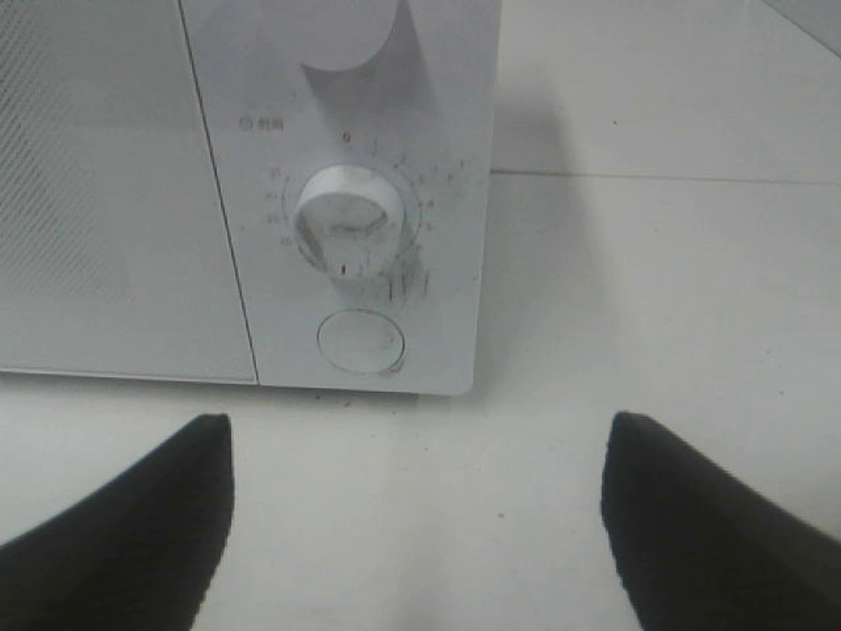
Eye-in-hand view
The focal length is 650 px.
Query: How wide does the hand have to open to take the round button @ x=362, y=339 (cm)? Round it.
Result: About 4 cm.
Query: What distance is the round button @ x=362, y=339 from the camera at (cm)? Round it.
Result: About 27 cm.
